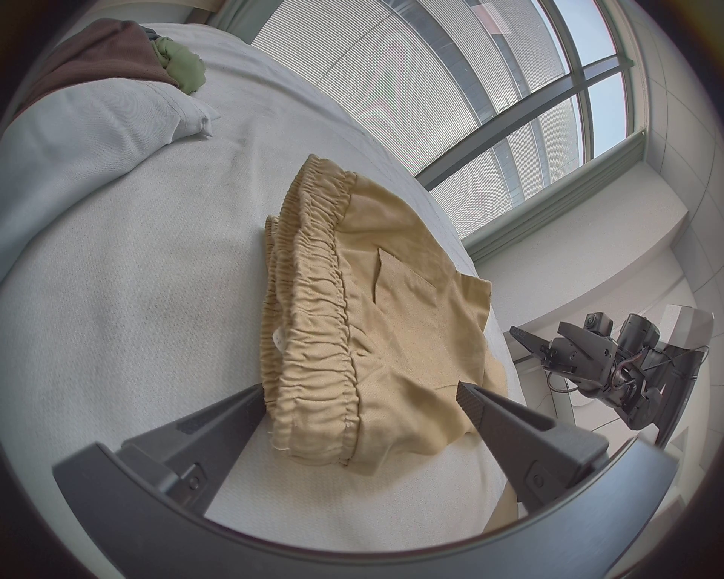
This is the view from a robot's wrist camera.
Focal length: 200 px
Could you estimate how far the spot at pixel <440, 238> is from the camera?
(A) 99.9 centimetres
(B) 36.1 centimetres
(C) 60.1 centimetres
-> (C)
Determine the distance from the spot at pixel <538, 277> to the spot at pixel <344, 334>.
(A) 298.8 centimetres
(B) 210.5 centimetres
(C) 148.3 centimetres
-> (B)
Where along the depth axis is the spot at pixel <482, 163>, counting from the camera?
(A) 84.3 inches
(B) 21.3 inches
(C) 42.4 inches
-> (C)
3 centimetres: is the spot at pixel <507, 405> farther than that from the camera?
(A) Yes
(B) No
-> (A)
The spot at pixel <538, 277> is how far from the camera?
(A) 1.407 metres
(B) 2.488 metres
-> (A)
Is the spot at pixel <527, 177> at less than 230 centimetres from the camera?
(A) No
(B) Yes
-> (B)
